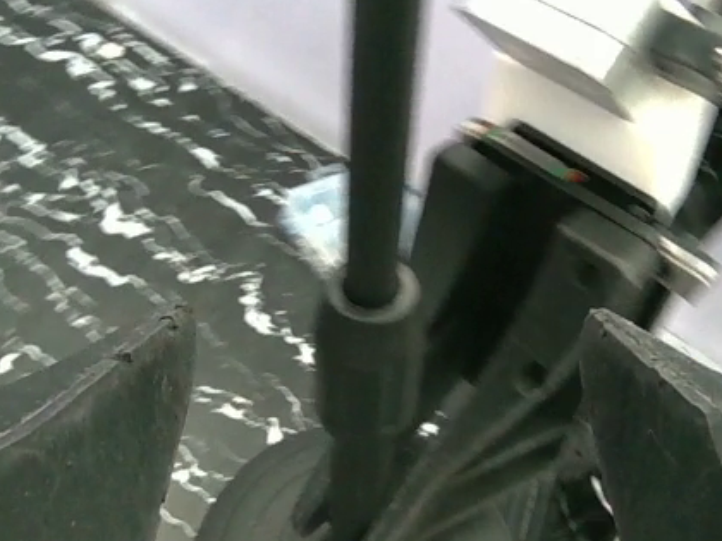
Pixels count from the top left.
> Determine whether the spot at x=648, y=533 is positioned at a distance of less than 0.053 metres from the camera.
No.
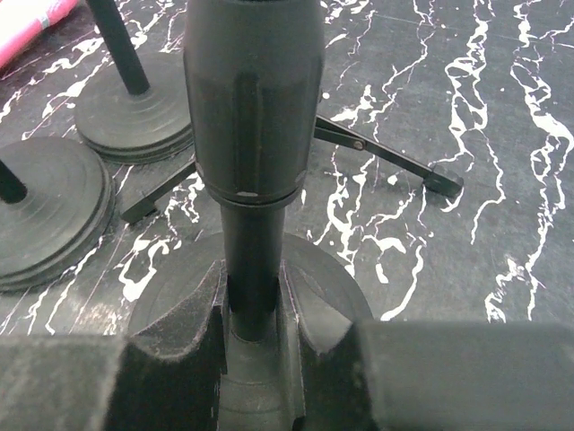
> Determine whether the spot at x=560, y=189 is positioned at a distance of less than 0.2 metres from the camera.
No.
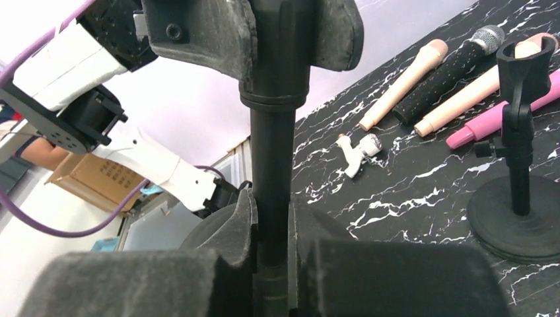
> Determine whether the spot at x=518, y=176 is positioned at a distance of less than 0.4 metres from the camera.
Yes.
